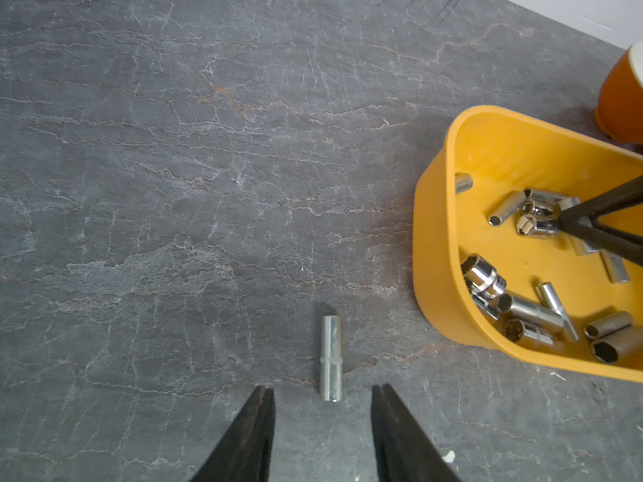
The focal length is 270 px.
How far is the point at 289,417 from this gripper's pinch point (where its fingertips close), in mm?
90

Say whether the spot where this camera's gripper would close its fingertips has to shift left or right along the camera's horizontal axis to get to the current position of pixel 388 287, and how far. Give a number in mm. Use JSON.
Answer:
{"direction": "right", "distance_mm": 52}

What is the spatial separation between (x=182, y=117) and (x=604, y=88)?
460 mm

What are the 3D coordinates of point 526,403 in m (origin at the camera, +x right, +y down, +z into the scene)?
(0.156, 0.116, 0.204)

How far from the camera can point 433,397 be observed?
0.19 m

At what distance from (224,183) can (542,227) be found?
0.896ft

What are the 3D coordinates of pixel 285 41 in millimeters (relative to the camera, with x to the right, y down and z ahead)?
(-35, -181, 263)

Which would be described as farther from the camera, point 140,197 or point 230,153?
point 230,153

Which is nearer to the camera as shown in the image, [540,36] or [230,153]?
[230,153]

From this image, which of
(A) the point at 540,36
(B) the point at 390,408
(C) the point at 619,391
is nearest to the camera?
(B) the point at 390,408

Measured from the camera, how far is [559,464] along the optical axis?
0.19m

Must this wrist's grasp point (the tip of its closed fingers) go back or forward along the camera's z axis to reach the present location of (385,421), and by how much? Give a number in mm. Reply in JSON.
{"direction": "back", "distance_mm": 20}

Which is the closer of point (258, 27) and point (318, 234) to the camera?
point (318, 234)

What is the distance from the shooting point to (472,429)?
0.19 metres

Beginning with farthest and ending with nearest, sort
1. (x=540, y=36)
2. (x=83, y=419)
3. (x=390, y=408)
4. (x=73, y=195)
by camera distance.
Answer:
(x=540, y=36), (x=73, y=195), (x=83, y=419), (x=390, y=408)

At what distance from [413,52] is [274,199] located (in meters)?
0.23

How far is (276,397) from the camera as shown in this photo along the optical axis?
167 mm

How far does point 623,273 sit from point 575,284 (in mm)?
50

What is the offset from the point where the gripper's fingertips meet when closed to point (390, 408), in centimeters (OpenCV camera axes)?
(2.0, -0.6, -1.7)

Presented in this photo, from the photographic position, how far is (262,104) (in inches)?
9.23

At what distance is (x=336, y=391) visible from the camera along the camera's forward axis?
166 millimetres

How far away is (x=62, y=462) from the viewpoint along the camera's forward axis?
0.14 metres

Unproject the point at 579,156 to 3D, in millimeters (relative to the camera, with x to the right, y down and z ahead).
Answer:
(210, -65, 220)

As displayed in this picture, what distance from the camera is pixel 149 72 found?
22.0cm

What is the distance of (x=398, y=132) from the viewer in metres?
0.26

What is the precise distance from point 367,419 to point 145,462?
0.13 metres

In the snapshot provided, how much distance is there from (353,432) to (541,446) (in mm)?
146
